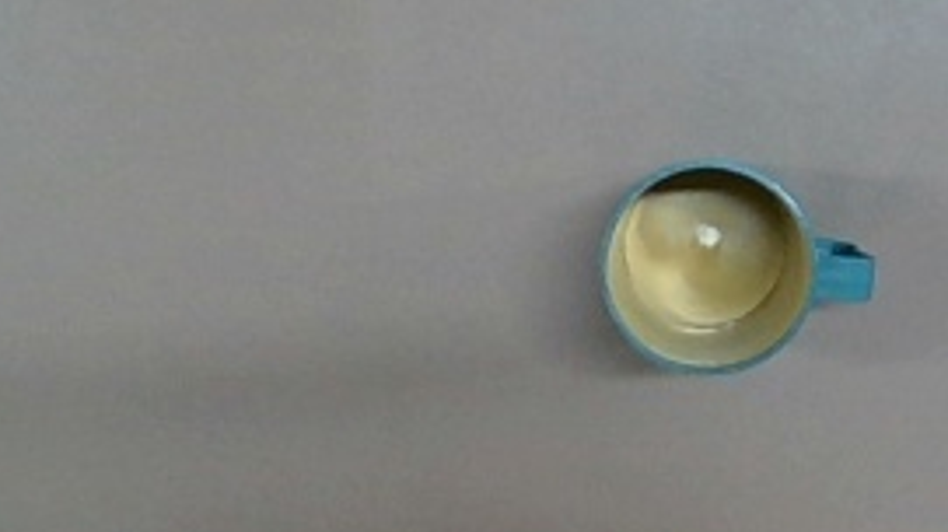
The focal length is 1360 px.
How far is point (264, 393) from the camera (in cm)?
62.5
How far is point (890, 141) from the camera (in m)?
0.60
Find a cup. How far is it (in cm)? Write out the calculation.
Location: (715, 260)
Opposite edges: (615, 323), (801, 211)
Apparent size = √((801 − 615)² + (323 − 211)²) = 217 px
Real size ≈ 9.2 cm
Depth = focal length × real size ÷ apparent size = 1360 × 9.2 ÷ 217 = 57.7 cm
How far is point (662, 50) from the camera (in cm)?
58.9
